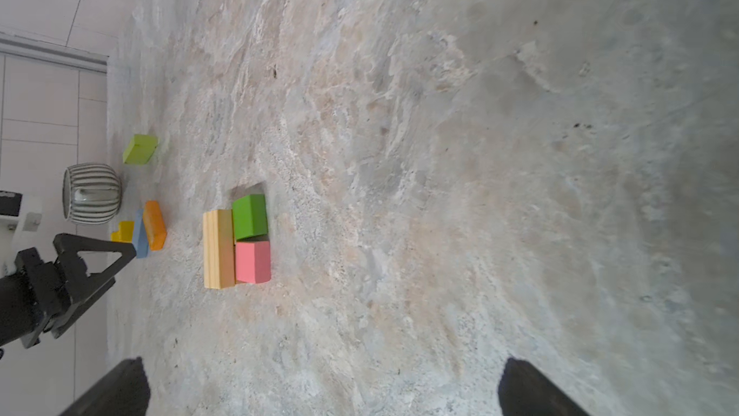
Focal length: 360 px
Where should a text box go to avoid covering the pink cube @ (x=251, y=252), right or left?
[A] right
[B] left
A
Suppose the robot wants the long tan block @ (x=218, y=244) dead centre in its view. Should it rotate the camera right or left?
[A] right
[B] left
B
